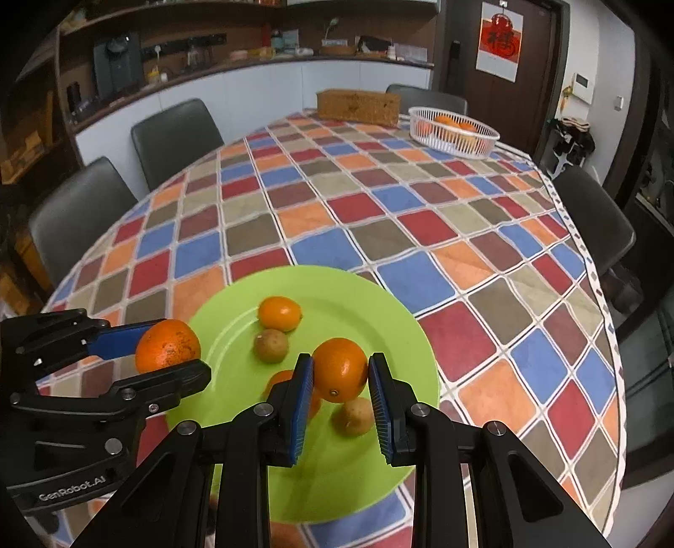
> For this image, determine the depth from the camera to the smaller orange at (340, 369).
About 11.5 cm
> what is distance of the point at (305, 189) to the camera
About 39.1 cm
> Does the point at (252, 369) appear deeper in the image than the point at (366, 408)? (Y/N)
Y
